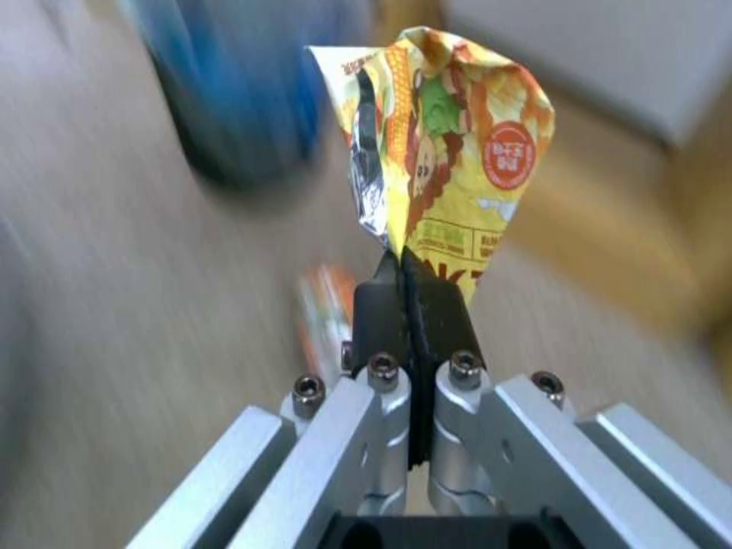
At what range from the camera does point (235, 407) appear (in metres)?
0.410

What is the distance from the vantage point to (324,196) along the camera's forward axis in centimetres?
63.3

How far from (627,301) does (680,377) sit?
0.108 m

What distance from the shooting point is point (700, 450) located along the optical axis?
48.3cm

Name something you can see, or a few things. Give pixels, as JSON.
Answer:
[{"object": "wrapper", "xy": [450, 152]}]

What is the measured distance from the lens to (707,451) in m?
0.484

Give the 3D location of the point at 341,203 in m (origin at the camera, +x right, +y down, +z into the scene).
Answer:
(-0.044, -0.089, 0.630)

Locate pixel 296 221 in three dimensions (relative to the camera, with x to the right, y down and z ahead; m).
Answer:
(-0.114, -0.062, 0.590)

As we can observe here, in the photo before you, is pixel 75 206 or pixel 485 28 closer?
pixel 75 206

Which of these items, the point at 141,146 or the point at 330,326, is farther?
the point at 141,146

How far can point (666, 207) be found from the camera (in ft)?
2.111

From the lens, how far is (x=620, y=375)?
0.530m

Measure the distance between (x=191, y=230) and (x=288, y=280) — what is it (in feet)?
0.523

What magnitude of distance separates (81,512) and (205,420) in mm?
116

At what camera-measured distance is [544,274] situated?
61.4 centimetres

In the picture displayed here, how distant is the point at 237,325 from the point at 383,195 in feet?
1.241

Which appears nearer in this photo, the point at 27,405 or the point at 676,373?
the point at 27,405

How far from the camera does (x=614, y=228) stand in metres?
0.573
